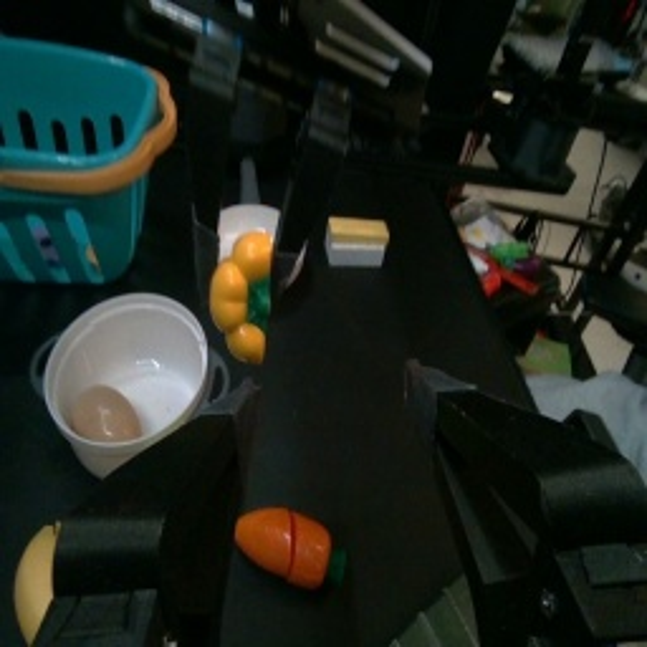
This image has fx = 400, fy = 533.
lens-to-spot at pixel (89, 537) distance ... 7.0 centimetres
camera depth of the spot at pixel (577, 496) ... 7.2 centimetres
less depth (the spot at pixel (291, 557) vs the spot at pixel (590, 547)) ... The spot at pixel (590, 547)
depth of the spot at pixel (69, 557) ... 6.9 centimetres
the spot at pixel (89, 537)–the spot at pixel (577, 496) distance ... 8.8 centimetres
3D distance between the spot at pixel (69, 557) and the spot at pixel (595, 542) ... 9.4 centimetres
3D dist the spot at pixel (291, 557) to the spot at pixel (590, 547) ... 24.2 centimetres
